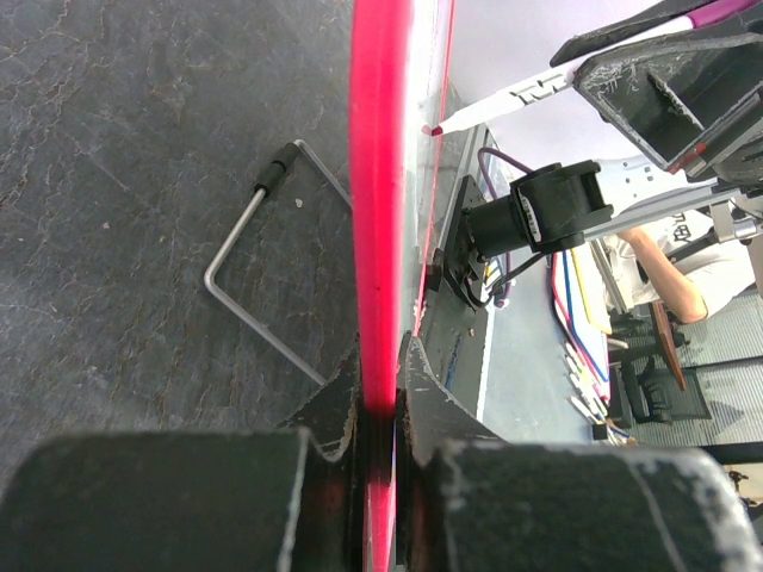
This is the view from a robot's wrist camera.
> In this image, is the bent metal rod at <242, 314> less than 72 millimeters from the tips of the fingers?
no
